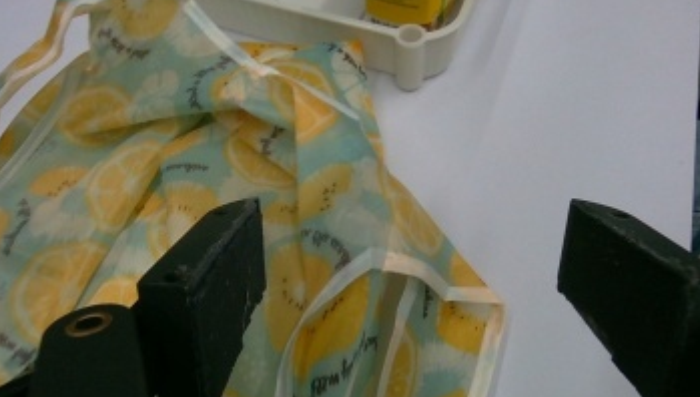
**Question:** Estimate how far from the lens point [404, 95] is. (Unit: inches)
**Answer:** Estimated at 10 inches.

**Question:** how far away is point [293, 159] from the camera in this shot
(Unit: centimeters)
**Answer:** The depth is 20 centimeters.

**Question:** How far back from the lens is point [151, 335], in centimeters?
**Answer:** I'd estimate 7 centimeters.

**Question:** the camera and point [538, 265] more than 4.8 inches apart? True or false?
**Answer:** true

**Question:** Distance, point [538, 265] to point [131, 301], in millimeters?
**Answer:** Close to 192 millimeters.

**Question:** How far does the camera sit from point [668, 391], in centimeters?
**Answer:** I'd say 7 centimeters.

